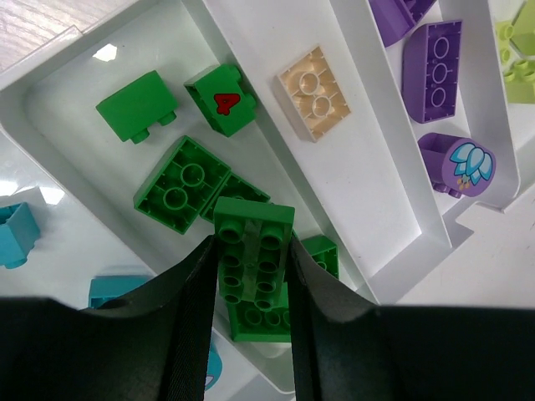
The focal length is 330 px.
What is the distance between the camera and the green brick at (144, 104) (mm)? Approximately 150 mm.
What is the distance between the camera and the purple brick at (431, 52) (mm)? Approximately 215 mm.
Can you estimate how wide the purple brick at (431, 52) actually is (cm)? 3.7 cm or so.
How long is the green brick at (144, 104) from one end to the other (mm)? around 31 mm
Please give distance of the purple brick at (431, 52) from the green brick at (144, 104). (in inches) Close to 7.3 in.
